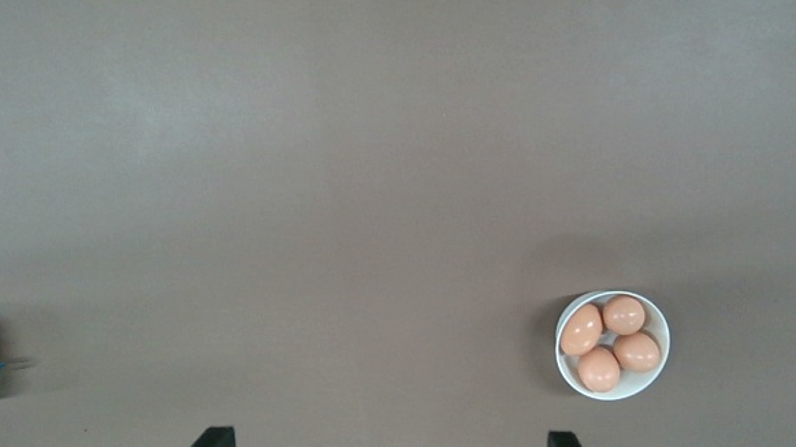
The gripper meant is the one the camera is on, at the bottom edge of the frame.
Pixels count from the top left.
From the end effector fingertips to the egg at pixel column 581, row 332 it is 411 millimetres.
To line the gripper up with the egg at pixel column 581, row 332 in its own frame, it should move 168 millimetres right and 68 millimetres down.
